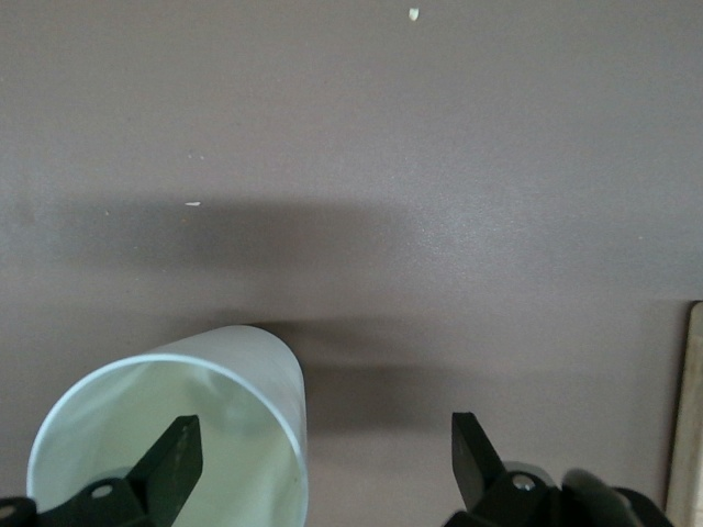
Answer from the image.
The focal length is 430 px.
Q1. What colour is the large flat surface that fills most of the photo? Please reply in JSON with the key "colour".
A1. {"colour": "grey"}

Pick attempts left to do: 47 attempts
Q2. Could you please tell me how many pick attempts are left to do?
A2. 47 attempts

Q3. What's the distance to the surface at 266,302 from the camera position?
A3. 19.1 cm.

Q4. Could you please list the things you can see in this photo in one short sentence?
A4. I can see a cup, two black gripper fingers, the edge of a wooden-looking object and a few small pale specks on a plain surface.

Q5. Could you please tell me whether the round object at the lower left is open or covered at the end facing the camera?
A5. It is open at the end facing the camera.

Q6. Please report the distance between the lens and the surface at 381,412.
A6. 19.5 cm.

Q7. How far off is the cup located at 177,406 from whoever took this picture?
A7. 19.1 cm.

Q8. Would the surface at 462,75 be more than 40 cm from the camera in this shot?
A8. Nope.

